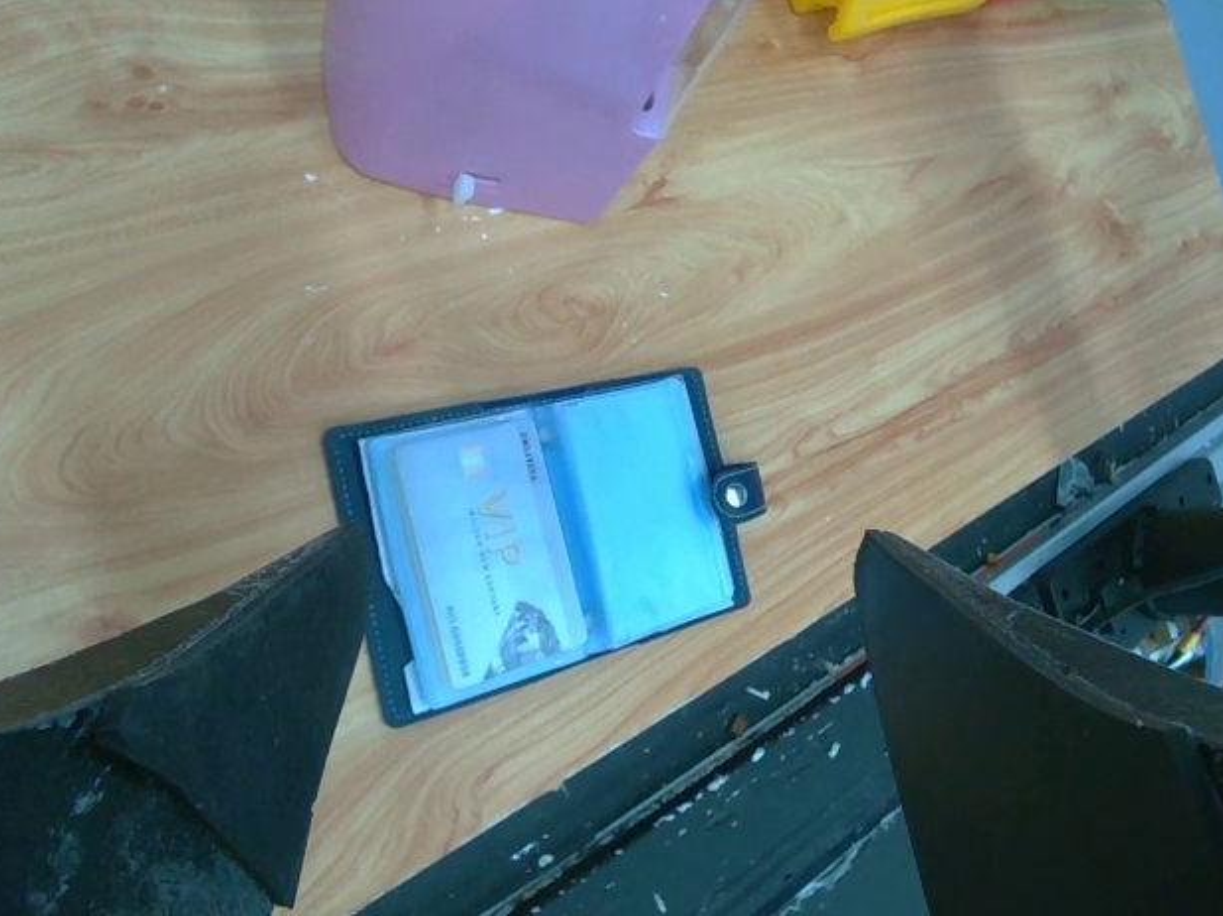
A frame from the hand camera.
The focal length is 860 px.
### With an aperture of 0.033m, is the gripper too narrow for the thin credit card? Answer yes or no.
yes

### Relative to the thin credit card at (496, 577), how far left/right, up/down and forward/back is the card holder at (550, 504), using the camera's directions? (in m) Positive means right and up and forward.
[0.018, 0.025, 0.014]

